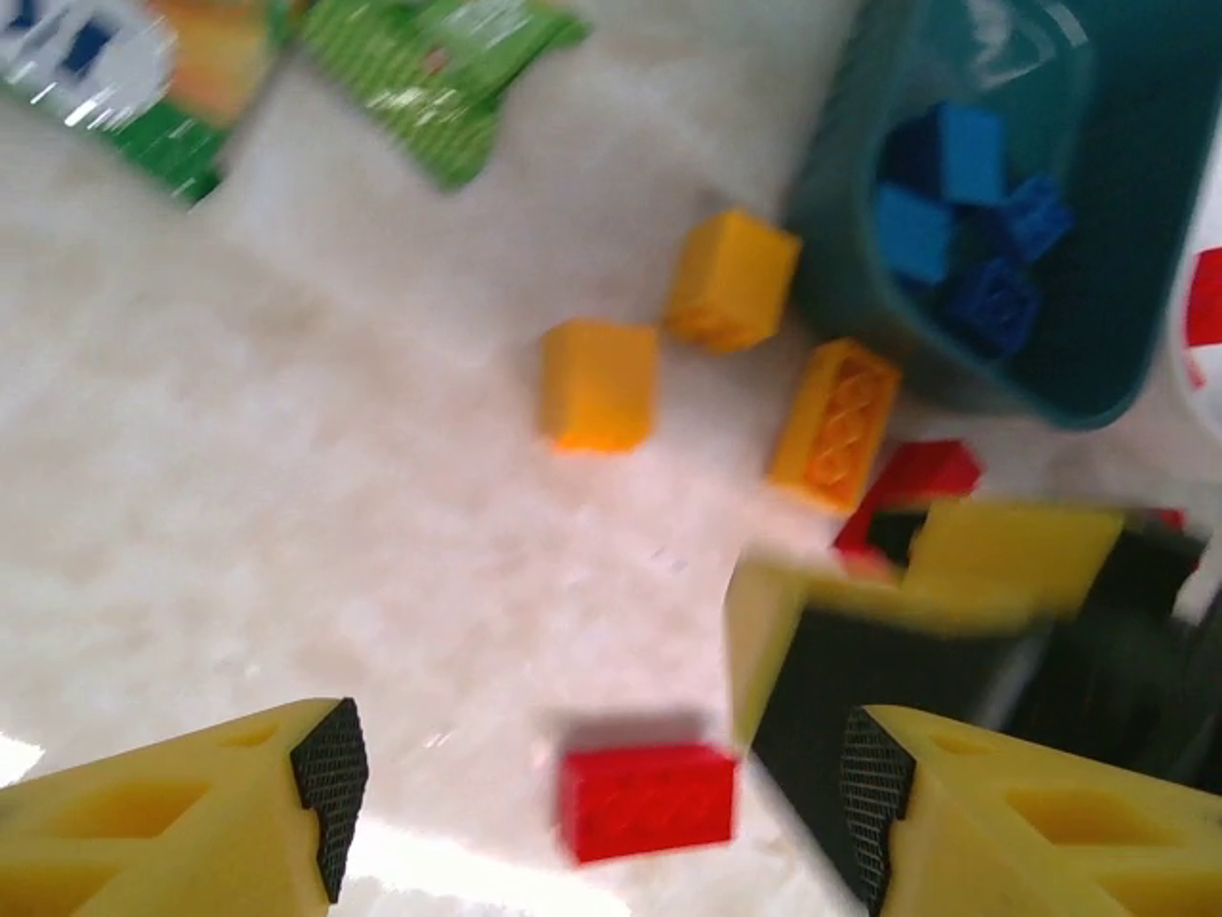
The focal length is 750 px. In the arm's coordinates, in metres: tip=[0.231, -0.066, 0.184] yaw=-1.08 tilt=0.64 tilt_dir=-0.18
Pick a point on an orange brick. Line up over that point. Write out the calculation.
Orange brick: at (600, 363)
Spot straight below the gripper: (384, 582)
Offset right in the image: about 0.063 m
Offset up in the image: about 0.073 m
Image right, in the arm's axes = (cos(yaw), sin(yaw)) = (cos(-1.08), sin(-1.08)) = (0.471, -0.882)
Image up, in the arm's axes = (-sin(yaw), cos(yaw)) = (0.882, 0.471)
Move = offset right * image right + offset up * image up = 0.063 * (0.471, -0.882) + 0.073 * (0.882, 0.471) = (0.094, -0.021) m
New position = tip + move = (0.231, -0.066) + (0.094, -0.021) = (0.325, -0.087) m
Length of the move = sqrt(0.094^2 + (-0.021)^2) = 0.096 m
Lined up before the move (within 0.02 m)? 0.096 >= 0.02, so no
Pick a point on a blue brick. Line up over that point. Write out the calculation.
Blue brick: at (913, 228)
Spot straight below the gripper: (384, 582)
Offset right in the image: about 0.196 m
Offset up in the image: about 0.137 m
Image right, in the arm's axes = (cos(yaw), sin(yaw)) = (cos(-1.08), sin(-1.08)) = (0.471, -0.882)
Image up, in the arm's axes = (-sin(yaw), cos(yaw)) = (0.882, 0.471)
Move = offset right * image right + offset up * image up = 0.196 * (0.471, -0.882) + 0.137 * (0.882, 0.471) = (0.213, -0.108) m
New position = tip + move = (0.231, -0.066) + (0.213, -0.108) = (0.444, -0.174) m
Length of the move = sqrt(0.213^2 + (-0.108)^2) = 0.239 m
Lined up before the move (within 0.02 m)? 0.239 >= 0.02, so no
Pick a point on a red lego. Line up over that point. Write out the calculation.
Red lego: at (659, 797)
Spot straight below the gripper: (384, 582)
Offset right in the image: about 0.093 m
Offset up in the image: about -0.077 m
Image right, in the arm's axes = (cos(yaw), sin(yaw)) = (cos(-1.08), sin(-1.08)) = (0.471, -0.882)
Image up, in the arm's axes = (-sin(yaw), cos(yaw)) = (0.882, 0.471)
Move = offset right * image right + offset up * image up = 0.093 * (0.471, -0.882) + (-0.077) * (0.882, 0.471) = (-0.024, -0.118) m
New position = tip + move = (0.231, -0.066) + (-0.024, -0.118) = (0.207, -0.184) m
Length of the move = sqrt((-0.024)^2 + (-0.118)^2) = 0.120 m
Lined up before the move (within 0.02 m)? 0.120 >= 0.02, so no
